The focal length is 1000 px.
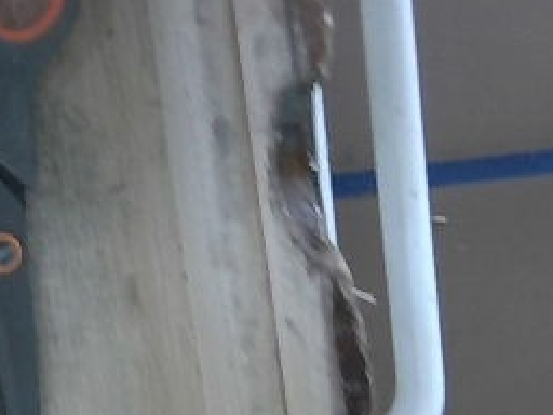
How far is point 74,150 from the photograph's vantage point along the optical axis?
26.7cm

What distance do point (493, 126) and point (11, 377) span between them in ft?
0.75

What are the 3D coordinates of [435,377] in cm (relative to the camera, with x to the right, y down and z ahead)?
(4.1, 4.5, 27.2)

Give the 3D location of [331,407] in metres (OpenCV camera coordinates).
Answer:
(0.013, 0.046, 0.232)

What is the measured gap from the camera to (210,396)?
10.95 inches

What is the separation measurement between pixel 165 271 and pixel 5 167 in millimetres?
54

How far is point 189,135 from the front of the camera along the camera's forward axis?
0.26m

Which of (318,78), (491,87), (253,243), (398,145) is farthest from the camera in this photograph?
(491,87)

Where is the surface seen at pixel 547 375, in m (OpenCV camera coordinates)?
(0.109, 0.069, 0.426)

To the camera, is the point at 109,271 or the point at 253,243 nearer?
the point at 253,243

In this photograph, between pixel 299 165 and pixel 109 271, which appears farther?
pixel 109 271

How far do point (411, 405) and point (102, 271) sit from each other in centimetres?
9.0

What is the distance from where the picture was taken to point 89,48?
0.27 meters

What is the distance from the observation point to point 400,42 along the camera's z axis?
0.26m

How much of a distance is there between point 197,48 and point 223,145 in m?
0.03

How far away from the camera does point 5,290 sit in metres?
0.26

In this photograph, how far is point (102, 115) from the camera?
0.882ft

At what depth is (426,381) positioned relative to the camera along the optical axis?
0.27m

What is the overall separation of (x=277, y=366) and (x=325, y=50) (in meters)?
0.08

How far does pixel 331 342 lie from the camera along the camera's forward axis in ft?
0.75

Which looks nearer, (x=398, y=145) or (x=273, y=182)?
(x=273, y=182)

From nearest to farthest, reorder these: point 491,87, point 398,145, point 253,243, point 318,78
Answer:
1. point 318,78
2. point 253,243
3. point 398,145
4. point 491,87
